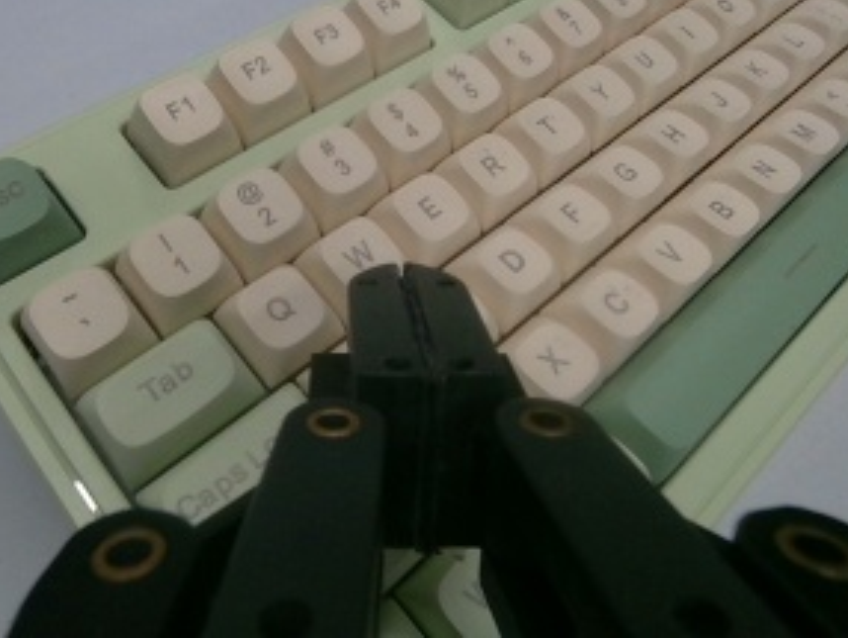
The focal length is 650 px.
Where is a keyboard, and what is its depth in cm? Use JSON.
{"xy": [612, 117], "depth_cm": 14.9}
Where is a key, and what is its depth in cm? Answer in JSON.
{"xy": [84, 327], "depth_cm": 10.8}
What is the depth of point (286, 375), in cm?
11.4
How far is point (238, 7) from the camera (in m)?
0.20
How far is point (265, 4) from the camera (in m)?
0.21
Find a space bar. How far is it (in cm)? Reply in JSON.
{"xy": [665, 399], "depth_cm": 11.6}
